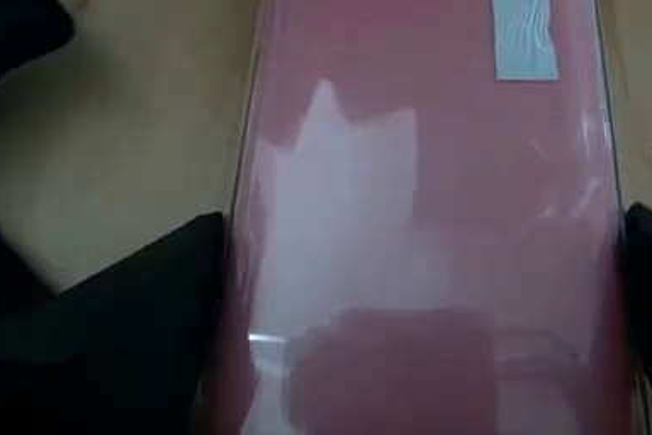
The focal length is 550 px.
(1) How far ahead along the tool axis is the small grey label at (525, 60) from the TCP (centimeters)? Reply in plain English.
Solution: The along-axis distance from the fingertips to the small grey label at (525, 60) works out to 1.3 centimeters.
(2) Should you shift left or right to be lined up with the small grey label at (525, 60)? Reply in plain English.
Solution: To center on the small grey label at (525, 60), the arm must translate right.
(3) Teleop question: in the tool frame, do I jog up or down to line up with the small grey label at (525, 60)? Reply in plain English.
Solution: In the gripper's frame, the vertical direction toward the small grey label at (525, 60) is up.
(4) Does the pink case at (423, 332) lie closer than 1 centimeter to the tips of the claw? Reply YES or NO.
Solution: NO.
